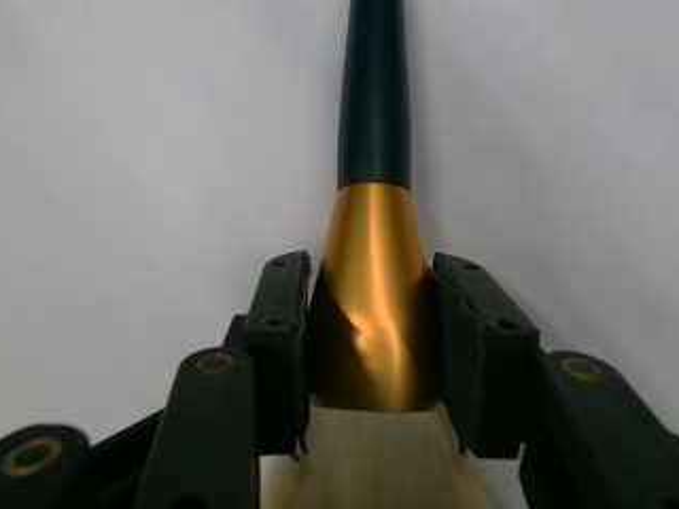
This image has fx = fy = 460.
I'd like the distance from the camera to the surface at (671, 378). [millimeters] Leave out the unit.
111

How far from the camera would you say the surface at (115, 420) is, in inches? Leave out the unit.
4.5

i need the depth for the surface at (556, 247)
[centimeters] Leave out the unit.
11.6

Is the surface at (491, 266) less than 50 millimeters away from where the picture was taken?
no

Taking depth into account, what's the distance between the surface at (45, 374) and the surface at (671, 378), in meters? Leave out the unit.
0.155

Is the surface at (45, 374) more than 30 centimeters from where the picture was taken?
no

